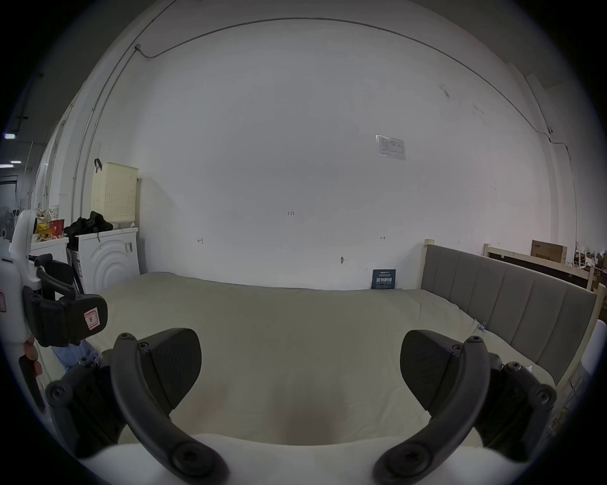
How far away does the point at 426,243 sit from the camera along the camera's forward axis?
1052 millimetres

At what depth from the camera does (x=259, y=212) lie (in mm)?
1106

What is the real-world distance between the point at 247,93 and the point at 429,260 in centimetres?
176.2

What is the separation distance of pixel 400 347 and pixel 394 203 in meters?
0.900

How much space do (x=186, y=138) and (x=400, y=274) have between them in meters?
1.904

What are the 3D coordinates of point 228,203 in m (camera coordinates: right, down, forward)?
(-0.499, -0.264, 1.103)

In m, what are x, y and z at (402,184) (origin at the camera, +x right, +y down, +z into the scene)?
(0.679, -0.402, 1.068)

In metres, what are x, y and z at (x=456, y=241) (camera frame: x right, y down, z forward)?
(1.218, -0.016, 1.096)

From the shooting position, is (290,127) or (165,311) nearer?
(165,311)

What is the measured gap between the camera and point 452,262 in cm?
75.4

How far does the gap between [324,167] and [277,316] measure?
35.45 inches

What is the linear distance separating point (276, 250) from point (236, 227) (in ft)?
0.993

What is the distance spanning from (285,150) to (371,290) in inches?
42.02

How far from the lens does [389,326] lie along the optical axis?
2.071 ft

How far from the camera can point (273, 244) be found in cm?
112.6

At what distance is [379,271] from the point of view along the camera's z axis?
3.720 feet

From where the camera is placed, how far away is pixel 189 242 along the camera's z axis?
3.734 ft

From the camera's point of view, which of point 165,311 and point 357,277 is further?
point 357,277

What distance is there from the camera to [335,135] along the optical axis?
1.043m

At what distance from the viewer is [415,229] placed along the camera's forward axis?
1.096m

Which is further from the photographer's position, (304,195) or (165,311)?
(304,195)
